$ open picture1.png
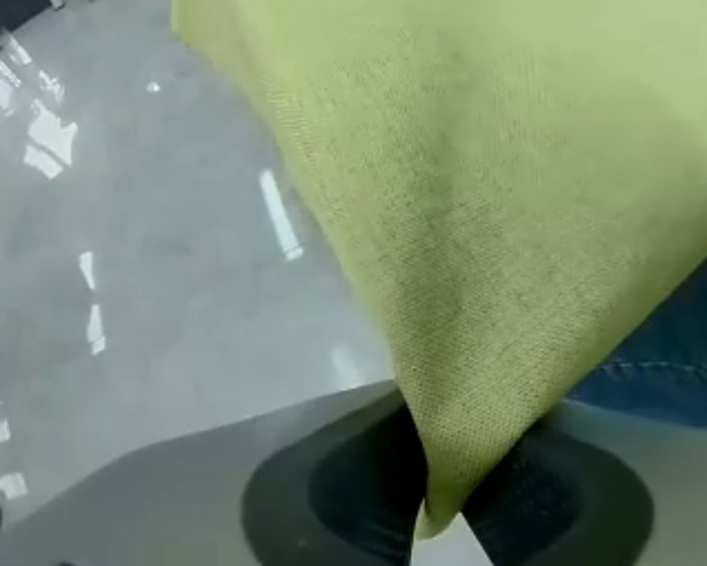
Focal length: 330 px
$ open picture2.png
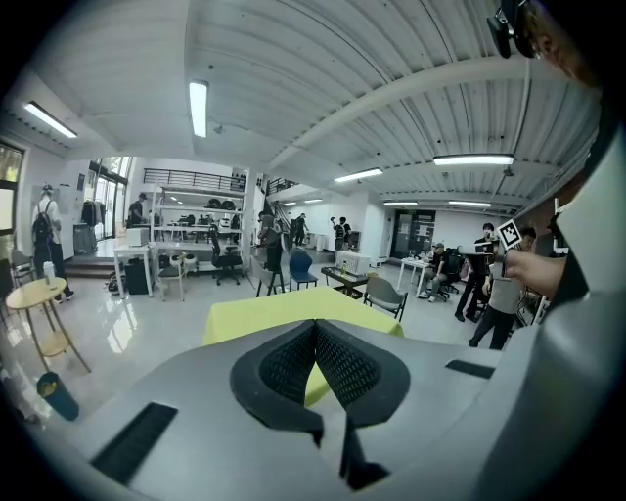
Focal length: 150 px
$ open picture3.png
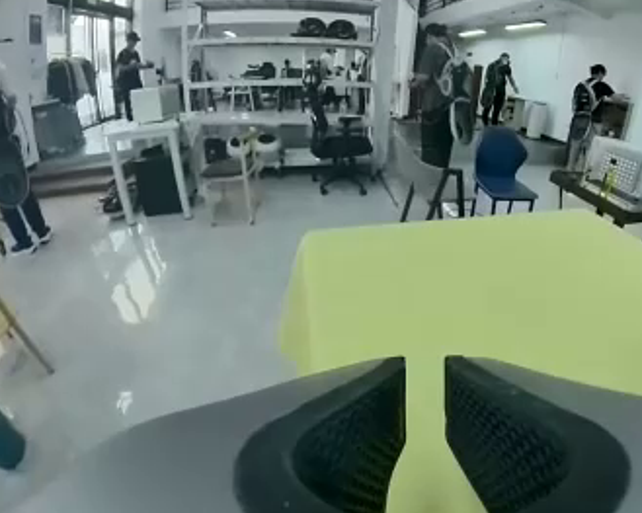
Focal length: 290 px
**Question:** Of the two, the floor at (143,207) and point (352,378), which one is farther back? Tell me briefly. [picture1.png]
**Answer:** The floor at (143,207), I'd say.

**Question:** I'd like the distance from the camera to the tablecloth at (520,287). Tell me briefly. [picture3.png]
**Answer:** Approximately 47.6 centimetres.

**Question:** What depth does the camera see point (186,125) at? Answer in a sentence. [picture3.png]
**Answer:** It's 280.4 centimetres away.

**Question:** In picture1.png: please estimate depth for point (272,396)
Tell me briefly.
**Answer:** About 106.8 centimetres from the camera.

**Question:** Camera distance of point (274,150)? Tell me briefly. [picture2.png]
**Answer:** Maybe 346.0 centimetres.

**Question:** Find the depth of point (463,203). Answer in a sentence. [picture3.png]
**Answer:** The depth is 183.7 centimetres.

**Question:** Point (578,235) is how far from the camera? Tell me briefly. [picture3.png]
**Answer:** 59.8 centimetres or so.

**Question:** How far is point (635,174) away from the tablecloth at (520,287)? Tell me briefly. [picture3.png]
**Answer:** Approximately 170.9 centimetres.

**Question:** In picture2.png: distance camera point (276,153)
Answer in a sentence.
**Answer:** Its depth is about 363.1 centimetres.

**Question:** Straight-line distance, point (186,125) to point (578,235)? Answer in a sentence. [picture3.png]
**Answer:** I get 322.4 centimetres.

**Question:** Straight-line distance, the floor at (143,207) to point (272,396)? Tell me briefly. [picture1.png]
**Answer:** Somewhere around 83.2 centimetres.

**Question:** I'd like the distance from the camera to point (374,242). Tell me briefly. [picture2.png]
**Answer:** 667.0 centimetres.

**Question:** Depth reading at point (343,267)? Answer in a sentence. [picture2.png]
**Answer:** That's 223.5 centimetres.

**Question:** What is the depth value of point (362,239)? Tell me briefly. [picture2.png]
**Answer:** Estimated at 613.9 centimetres.

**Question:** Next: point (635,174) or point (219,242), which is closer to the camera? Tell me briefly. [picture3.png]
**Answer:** Point (635,174), by the look of it.

